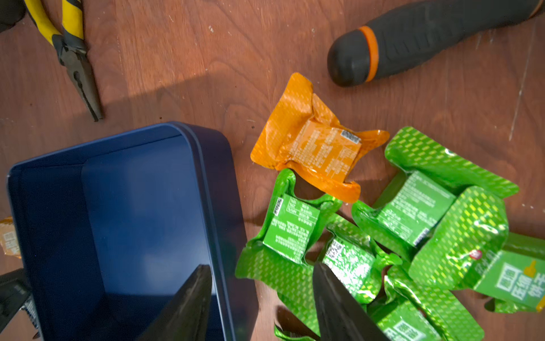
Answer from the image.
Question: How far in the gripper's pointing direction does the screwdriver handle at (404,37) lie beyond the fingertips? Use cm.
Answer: 7.2 centimeters.

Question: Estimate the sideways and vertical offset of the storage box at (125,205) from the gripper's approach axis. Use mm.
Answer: 153 millimeters left; 38 millimeters down.

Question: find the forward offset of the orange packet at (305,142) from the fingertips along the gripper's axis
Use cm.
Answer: 7.5 centimeters.

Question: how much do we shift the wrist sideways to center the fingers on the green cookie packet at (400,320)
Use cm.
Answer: 9.6 centimeters right.

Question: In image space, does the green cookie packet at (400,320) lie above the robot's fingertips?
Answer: No.

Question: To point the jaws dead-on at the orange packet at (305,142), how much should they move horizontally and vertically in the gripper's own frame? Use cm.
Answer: 2.9 centimeters right; 4.0 centimeters up.

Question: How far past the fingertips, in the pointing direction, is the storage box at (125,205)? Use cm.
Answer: 10.4 centimeters.

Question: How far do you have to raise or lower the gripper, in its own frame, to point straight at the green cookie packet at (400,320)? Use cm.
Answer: 6.4 centimeters down.

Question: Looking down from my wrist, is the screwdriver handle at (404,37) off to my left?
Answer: No.

